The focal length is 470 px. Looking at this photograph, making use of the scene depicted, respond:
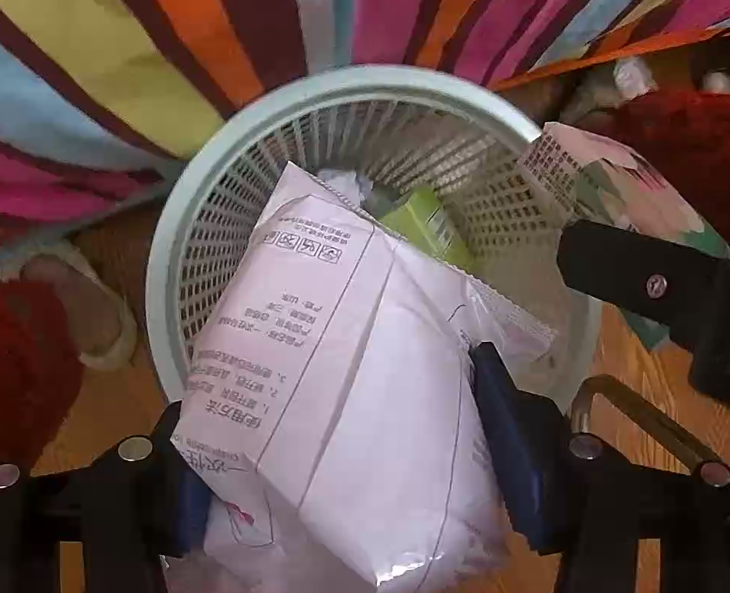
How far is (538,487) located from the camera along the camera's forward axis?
0.072 metres

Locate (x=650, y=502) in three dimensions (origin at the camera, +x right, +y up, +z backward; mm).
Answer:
(49, -37, -65)

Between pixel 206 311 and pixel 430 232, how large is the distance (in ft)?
0.533

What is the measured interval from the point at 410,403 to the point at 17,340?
0.259m

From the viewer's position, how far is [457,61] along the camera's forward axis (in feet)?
0.777

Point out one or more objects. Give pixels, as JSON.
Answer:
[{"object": "round pale-green mesh plastic wastebasket", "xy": [202, 241]}]

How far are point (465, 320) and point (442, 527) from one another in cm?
5.3

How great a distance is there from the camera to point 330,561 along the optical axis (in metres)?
0.075

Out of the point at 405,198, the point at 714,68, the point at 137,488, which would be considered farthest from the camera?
the point at 714,68

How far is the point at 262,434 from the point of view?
0.257ft

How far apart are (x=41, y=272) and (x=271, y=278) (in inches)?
14.67

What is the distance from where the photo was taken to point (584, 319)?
25.1 centimetres

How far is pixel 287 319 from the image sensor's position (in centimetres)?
9.2

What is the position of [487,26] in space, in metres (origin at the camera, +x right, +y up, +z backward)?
(0.061, 0.130, -0.195)

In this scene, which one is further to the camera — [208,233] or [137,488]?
[208,233]

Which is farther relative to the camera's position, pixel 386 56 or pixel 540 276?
pixel 540 276

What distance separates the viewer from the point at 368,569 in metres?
0.072

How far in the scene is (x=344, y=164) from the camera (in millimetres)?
357
